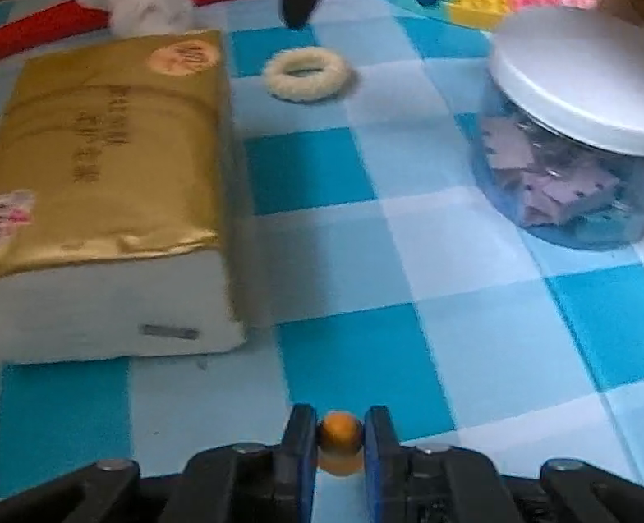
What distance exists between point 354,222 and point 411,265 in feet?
0.109

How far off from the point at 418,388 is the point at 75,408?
12.5 cm

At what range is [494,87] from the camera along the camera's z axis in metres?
0.244

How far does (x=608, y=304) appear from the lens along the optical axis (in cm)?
23.7

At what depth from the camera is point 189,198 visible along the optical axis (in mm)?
190

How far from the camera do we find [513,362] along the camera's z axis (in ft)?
0.722

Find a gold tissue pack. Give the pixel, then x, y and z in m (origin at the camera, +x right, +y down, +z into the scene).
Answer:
[95, 167], at (-0.077, -0.032, 0.198)

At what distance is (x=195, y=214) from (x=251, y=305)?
0.202 feet

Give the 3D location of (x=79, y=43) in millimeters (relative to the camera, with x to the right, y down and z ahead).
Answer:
(-163, -147, 371)

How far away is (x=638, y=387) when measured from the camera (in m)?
0.211

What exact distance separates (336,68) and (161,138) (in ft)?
0.486

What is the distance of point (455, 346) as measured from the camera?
0.739 ft

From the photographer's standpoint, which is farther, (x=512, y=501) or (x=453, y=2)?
(x=453, y=2)

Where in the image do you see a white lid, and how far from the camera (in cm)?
[592,135], 21.1 cm

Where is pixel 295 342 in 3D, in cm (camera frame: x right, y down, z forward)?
(-1.0, 3.0, 22.7)

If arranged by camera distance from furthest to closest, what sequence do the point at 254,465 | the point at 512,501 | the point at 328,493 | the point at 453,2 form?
the point at 453,2
the point at 328,493
the point at 254,465
the point at 512,501

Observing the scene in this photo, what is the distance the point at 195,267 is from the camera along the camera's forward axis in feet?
0.608

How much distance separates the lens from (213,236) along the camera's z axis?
0.182m

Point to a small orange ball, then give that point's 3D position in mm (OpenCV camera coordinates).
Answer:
[338,436], at (4, 40, 138)

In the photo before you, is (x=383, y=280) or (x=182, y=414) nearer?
(x=182, y=414)
